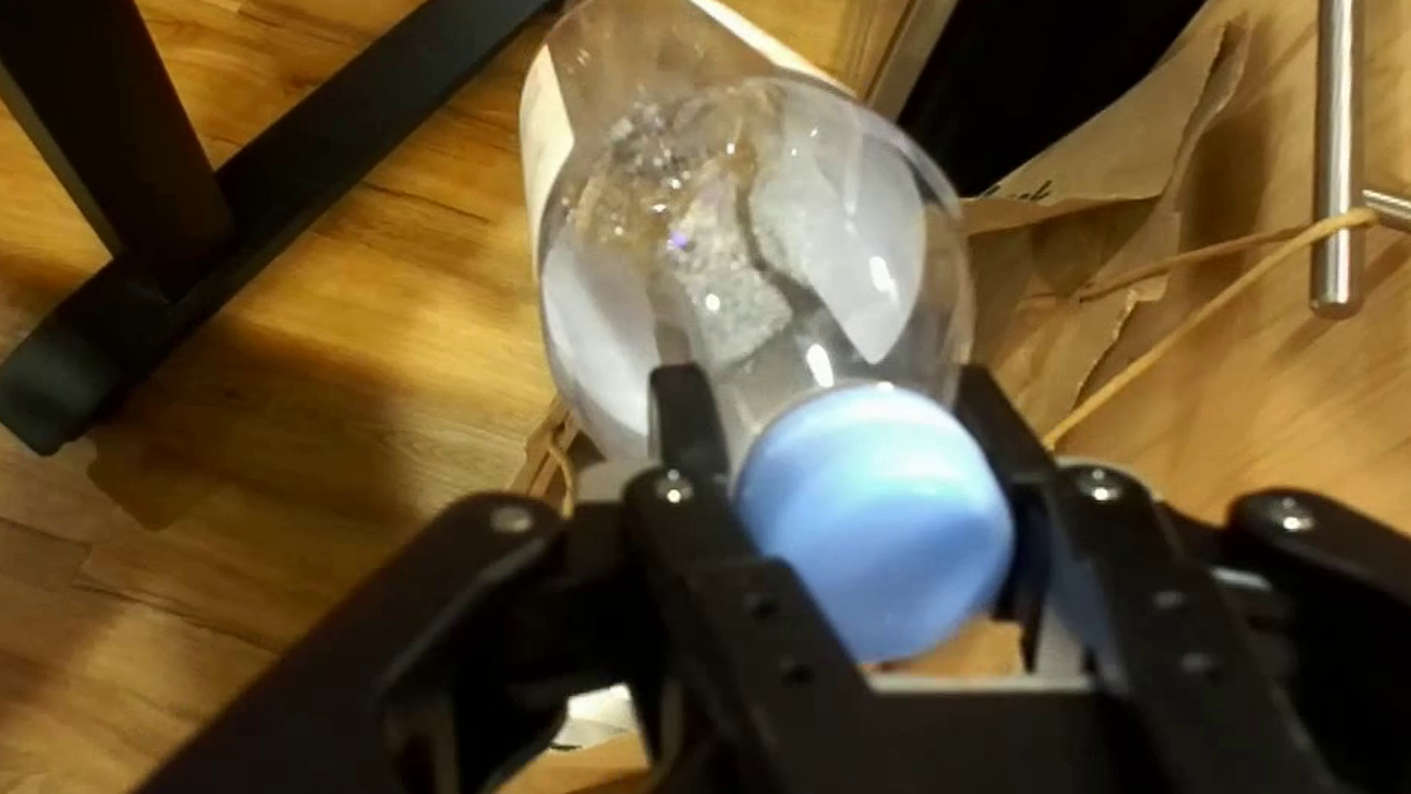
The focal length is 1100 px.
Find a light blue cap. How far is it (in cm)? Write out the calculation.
Location: (875, 529)
Edge pixels: (796, 410), (974, 617)
Size in the image = √((974 - 796)² + (617 - 410)²) = 273 px
Physical size ≈ 3.4 cm
Distance from the camera = focal length · physical size / size in the image = 1100 · 3.4 / 273 = 13.7 cm
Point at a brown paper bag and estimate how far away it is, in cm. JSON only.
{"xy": [1112, 167], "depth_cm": 42.6}
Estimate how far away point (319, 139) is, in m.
0.921
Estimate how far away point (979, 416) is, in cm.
15.6
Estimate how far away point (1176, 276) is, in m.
0.356
